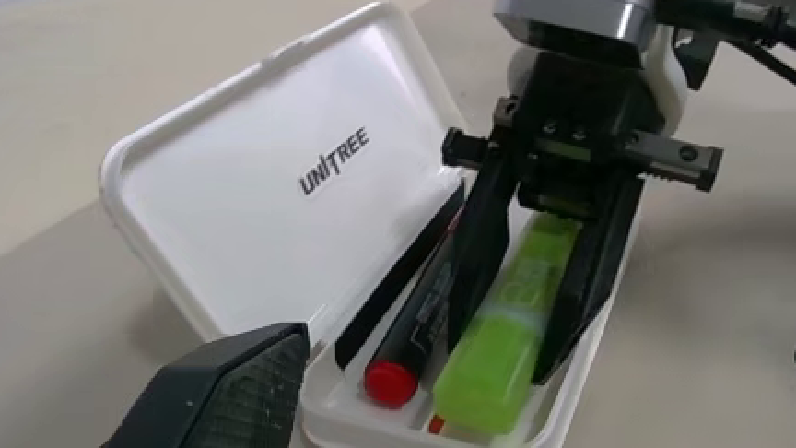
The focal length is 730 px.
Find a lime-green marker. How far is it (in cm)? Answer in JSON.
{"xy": [479, 391], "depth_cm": 21.4}
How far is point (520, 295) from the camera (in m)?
0.242
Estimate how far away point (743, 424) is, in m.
0.229
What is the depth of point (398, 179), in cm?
29.9
